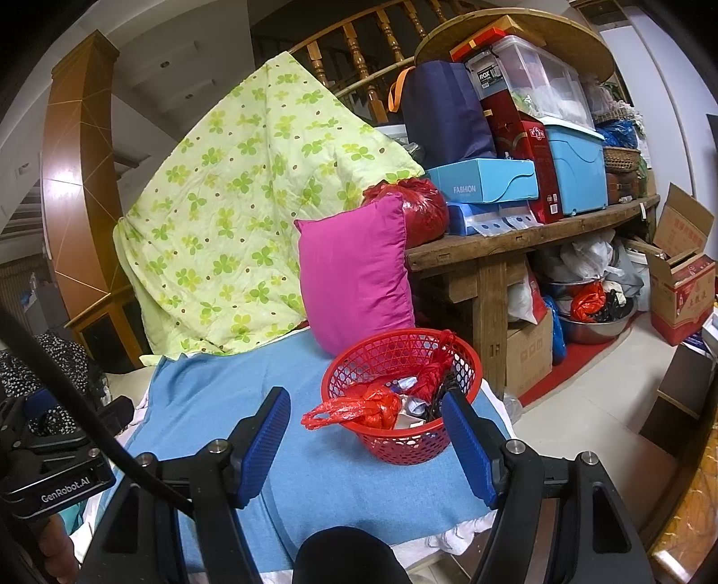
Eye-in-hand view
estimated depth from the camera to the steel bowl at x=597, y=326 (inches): 37.0
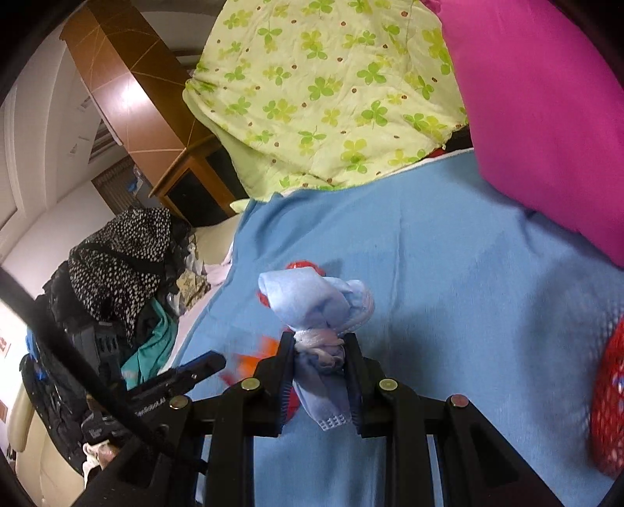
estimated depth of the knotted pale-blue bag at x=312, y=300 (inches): 4.2
